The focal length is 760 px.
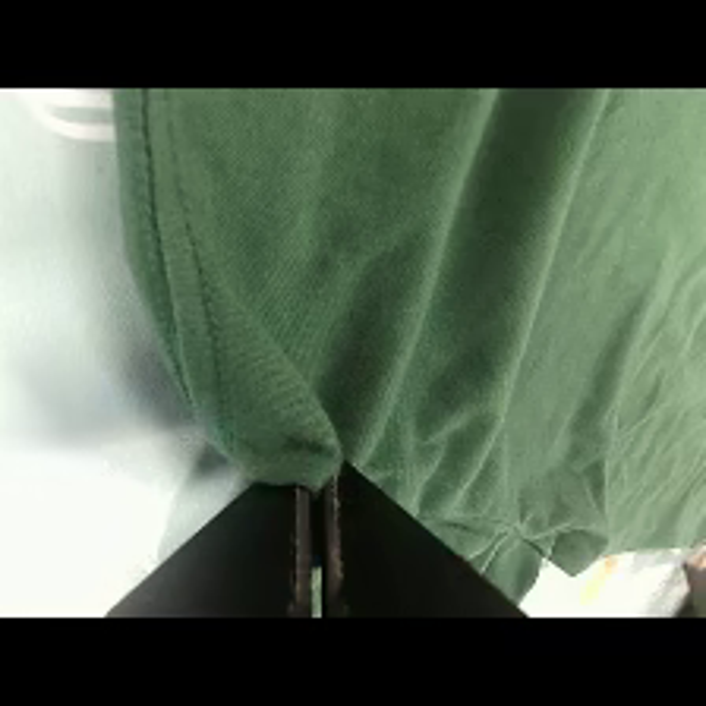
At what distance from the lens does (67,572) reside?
0.154m

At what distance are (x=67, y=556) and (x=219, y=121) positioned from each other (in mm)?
90

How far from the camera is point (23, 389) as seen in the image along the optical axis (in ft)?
0.418

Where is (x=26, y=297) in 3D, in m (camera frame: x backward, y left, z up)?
(-0.120, 0.048, 0.011)

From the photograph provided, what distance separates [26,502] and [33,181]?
0.060m

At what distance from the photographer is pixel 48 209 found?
0.116 meters

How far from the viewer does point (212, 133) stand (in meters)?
0.123

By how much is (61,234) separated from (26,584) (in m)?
0.073

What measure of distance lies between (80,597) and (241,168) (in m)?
0.096

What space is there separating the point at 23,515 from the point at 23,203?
60 mm

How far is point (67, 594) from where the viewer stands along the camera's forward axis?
0.157 metres

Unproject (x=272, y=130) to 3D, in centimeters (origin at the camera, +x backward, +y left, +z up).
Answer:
(-12.9, 1.0, 4.0)

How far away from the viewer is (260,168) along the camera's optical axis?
0.132m

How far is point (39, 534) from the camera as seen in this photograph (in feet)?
0.475

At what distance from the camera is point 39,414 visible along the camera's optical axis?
132 millimetres

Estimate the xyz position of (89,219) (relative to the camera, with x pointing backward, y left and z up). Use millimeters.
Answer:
(-120, 38, 23)

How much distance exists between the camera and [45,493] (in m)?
0.141
